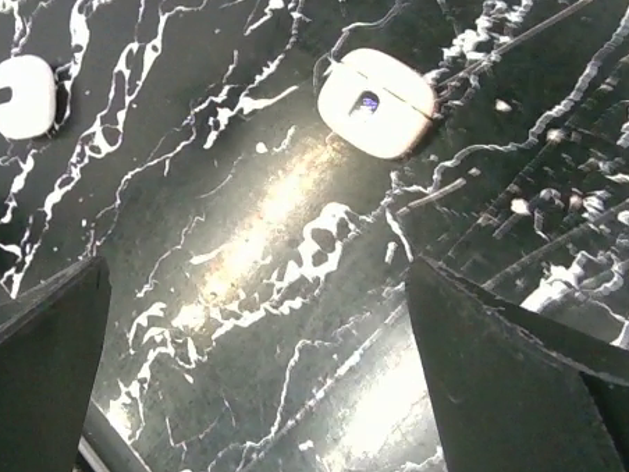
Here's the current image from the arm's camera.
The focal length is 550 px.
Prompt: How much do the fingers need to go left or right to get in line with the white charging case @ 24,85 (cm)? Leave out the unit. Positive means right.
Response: -15.1

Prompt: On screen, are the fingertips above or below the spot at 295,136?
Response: below

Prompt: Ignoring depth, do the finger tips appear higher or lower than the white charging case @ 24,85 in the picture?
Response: lower

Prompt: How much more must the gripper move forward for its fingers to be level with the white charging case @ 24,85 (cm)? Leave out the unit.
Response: 20.1

